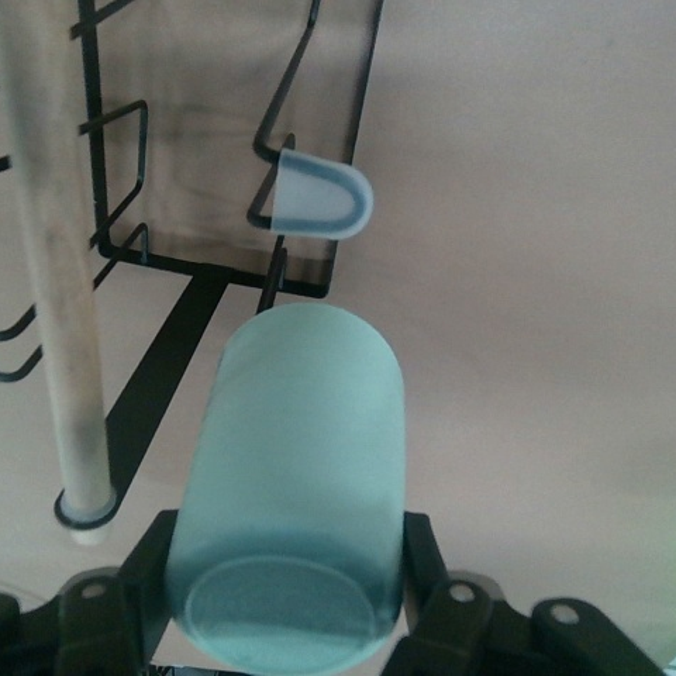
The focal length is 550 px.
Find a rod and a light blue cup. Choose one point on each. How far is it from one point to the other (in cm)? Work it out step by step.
Rod: at (40, 57), depth ≈ 9.5 cm
Light blue cup: at (283, 566), depth ≈ 11.4 cm
Difference across the image ≈ 10.6 cm
Depth difference = 11.4 - 9.5 = 1.9 cm
Total distance = √(difference across the image² + depth difference²) = √(10.6² + 1.9²) = 10.8 cm
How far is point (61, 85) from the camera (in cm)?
10.0
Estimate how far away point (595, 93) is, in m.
0.249
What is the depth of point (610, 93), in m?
0.248
